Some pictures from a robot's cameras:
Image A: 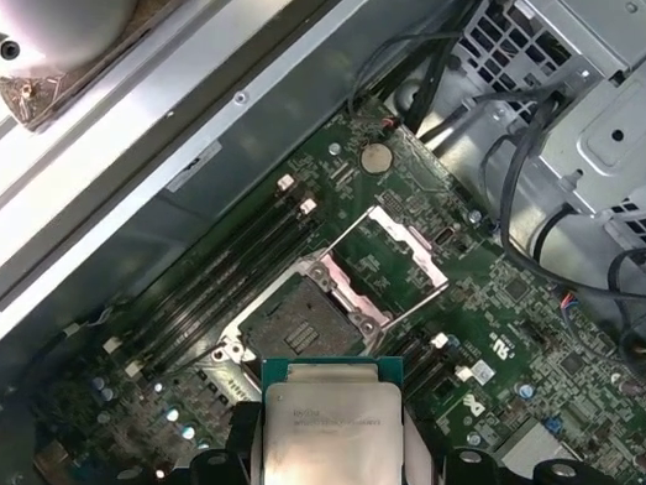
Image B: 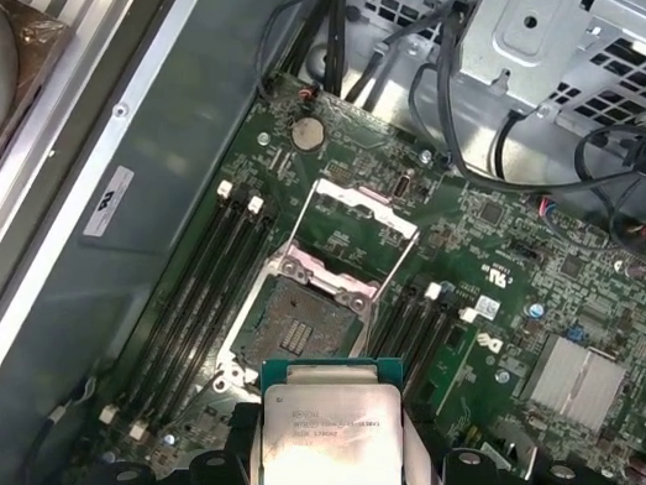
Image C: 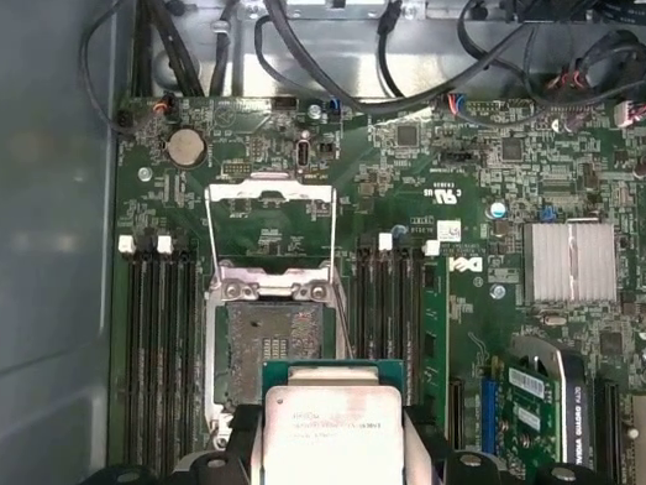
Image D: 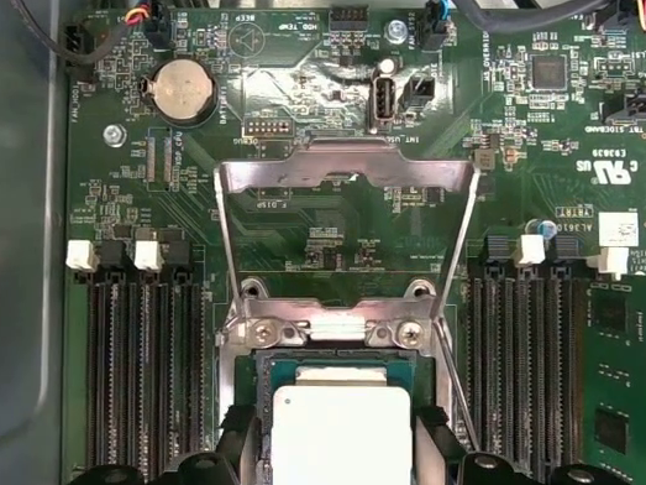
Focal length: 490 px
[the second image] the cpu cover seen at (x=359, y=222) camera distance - 303 millimetres
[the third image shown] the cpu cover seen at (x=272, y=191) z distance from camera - 268 millimetres
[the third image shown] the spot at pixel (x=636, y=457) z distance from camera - 264 millimetres
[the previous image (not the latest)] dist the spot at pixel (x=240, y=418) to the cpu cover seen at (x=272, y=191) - 149 millimetres
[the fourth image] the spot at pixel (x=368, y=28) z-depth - 165 millimetres
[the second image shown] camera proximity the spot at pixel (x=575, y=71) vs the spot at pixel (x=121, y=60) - The spot at pixel (x=121, y=60)
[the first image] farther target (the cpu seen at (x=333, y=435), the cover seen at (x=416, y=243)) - The cover
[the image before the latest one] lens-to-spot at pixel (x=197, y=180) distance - 270 millimetres
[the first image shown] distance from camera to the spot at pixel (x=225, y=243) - 316 millimetres
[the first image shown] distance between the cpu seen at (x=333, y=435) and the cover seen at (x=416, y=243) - 184 millimetres
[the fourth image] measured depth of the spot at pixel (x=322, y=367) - 156 millimetres
